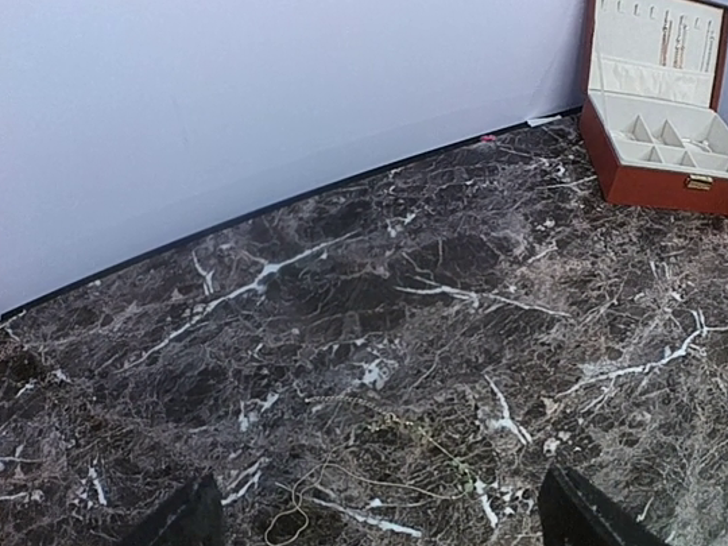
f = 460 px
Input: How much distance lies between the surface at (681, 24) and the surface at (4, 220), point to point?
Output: That's roughly 91.7 cm.
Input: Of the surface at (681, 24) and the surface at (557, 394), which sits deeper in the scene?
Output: The surface at (681, 24) is farther.
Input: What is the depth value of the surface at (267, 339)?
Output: Its depth is about 41.9 cm.
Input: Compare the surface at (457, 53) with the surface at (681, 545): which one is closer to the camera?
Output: The surface at (681, 545), it seems.
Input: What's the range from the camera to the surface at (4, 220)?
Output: About 40.9 cm from the camera.
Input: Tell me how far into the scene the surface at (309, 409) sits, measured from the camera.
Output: The camera is 37.1 cm from the surface at (309, 409).
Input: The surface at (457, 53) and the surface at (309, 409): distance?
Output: I get 44.1 cm.
